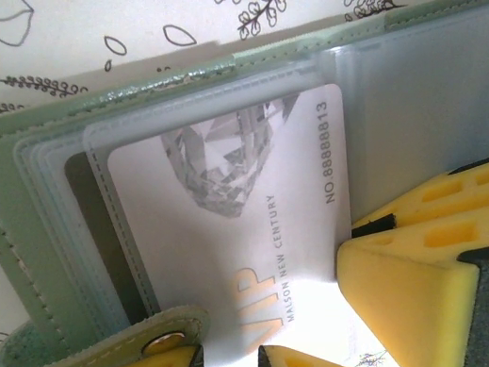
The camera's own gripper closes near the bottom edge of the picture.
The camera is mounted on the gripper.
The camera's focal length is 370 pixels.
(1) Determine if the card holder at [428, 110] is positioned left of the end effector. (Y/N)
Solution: N
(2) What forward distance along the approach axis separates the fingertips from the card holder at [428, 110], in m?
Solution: approximately 0.03 m
